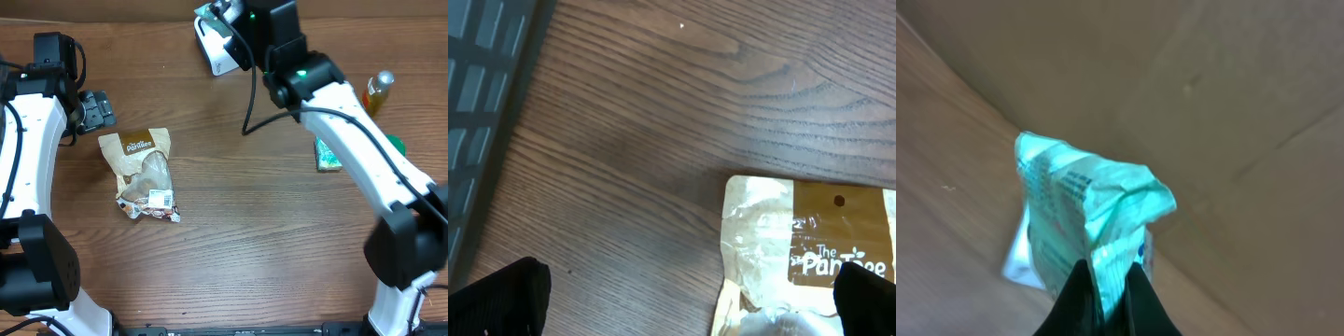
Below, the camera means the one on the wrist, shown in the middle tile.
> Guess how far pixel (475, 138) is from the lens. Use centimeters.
19 centimeters.
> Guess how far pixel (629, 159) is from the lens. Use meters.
0.24 meters.
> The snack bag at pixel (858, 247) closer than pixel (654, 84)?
Yep.
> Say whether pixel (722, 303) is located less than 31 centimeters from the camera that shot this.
Yep.
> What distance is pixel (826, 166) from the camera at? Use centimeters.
22 centimeters.
